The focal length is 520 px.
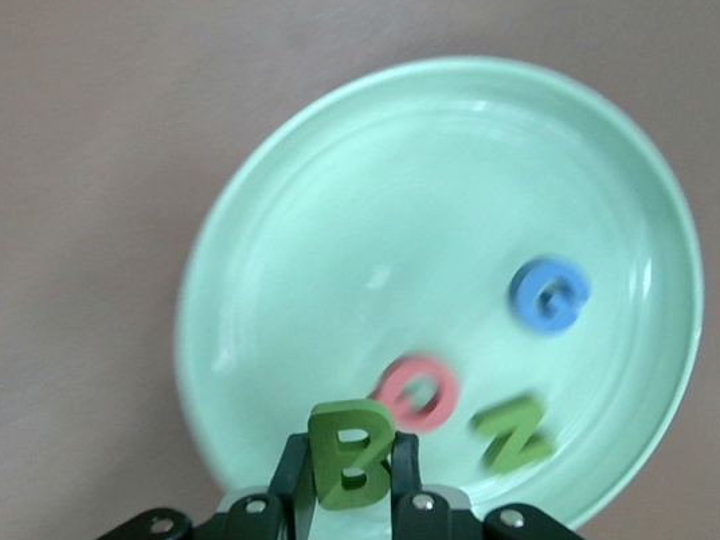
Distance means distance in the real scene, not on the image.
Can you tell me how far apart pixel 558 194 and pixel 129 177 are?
16.3 cm

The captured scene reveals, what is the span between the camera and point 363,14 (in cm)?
18.8

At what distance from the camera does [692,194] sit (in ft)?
0.709

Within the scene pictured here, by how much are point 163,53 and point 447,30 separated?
0.103 metres

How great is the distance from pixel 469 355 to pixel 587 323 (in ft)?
0.175

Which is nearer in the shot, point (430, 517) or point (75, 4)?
point (430, 517)

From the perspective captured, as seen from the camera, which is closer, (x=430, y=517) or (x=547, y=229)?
(x=430, y=517)

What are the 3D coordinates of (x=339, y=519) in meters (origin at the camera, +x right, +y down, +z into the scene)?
(-0.008, 0.100, 0.207)

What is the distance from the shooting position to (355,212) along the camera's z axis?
0.653ft

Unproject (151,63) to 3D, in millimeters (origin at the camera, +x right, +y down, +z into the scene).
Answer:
(-72, -72, 184)

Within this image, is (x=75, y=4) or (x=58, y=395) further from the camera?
(x=58, y=395)

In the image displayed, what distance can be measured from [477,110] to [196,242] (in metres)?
0.116

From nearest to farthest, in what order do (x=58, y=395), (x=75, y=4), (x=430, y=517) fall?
(x=430, y=517), (x=75, y=4), (x=58, y=395)

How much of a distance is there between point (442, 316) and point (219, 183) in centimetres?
10.1

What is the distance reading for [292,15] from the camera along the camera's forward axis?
0.609ft

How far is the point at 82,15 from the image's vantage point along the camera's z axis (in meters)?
0.179

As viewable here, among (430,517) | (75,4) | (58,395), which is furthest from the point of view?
(58,395)

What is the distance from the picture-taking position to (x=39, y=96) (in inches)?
7.17

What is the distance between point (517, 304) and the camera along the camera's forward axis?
0.688ft

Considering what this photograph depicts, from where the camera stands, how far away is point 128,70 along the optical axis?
0.602ft

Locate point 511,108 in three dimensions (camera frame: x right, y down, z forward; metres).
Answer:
(0.055, -0.059, 0.188)

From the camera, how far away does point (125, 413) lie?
20.8 centimetres

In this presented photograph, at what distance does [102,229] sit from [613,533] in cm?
26.8
